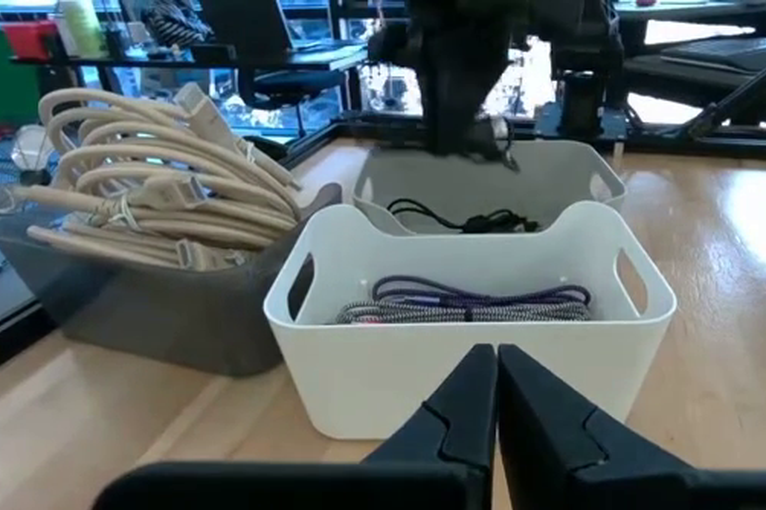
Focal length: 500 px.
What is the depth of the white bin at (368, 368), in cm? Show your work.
Real size ~ 17.5 cm
Edge pixels: (271, 323), (669, 318)
Apparent size = sqrt((669 - 271)**2 + (323 - 318)**2) = 398 px
Distance = focal length * real size / apparent size = 500 * 17.5 / 398 = 22.0 cm
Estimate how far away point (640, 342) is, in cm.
22.0
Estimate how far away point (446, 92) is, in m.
0.347
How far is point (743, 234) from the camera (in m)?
0.464
